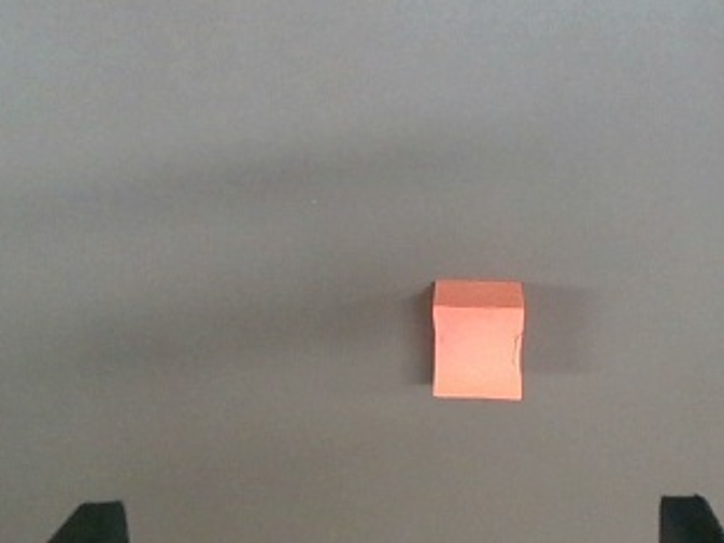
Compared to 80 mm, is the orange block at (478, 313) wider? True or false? False
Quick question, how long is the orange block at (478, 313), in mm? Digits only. 77
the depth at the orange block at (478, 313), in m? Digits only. 0.587
